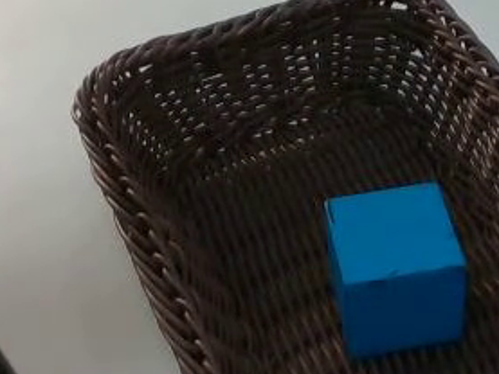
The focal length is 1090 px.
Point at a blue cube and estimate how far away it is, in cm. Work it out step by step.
Pixel: (397, 258)
Edge pixels: (385, 189), (412, 345)
Span in pixels = sqrt((412 - 385)^2 + (345 - 189)^2) = 158 px
Real span: about 6.8 cm
Distance from the camera = focal length * real span / span in pixels = 1090 * 6.8 / 158 = 46.9 cm
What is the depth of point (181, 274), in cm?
45.8
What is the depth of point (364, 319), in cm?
45.4
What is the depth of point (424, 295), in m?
0.45
